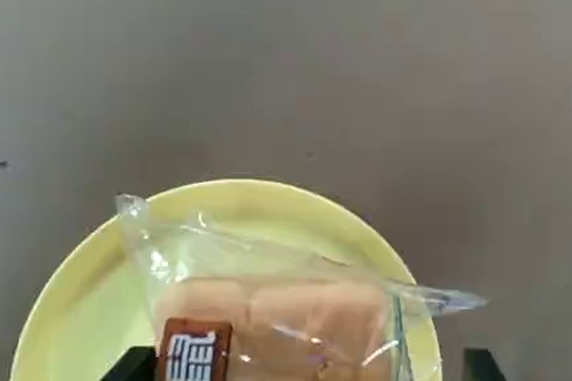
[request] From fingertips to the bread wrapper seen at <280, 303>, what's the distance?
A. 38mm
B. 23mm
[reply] B
